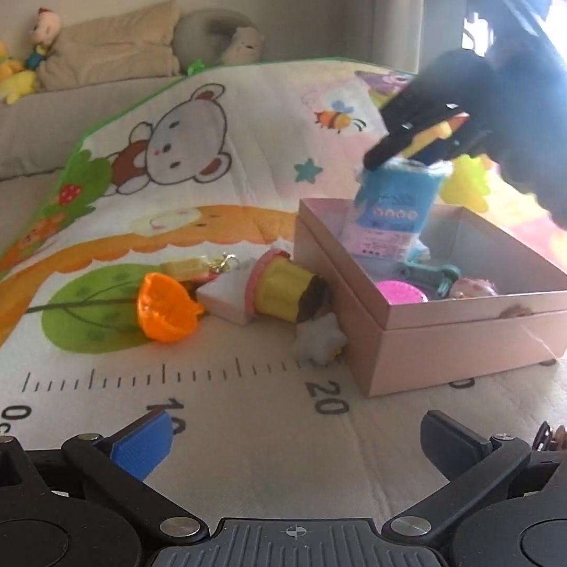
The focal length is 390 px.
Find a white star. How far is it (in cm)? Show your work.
Position in the image: (320, 345)
Edge pixels: (292, 353), (340, 329)
Size in pixels = √((340 − 292)² + (353 − 329)²) = 54 px
Actual size ≈ 3.8 cm
Depth = focal length × actual size ÷ size in pixels = 390 × 3.8 ÷ 54 = 27.4 cm
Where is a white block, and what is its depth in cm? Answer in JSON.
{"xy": [225, 296], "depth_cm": 30.0}
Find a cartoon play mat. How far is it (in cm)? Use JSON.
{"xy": [111, 391], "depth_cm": 22.8}
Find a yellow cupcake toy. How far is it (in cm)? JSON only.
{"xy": [284, 291], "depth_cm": 27.6}
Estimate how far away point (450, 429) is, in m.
0.112
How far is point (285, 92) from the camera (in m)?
0.613
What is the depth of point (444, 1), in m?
0.878
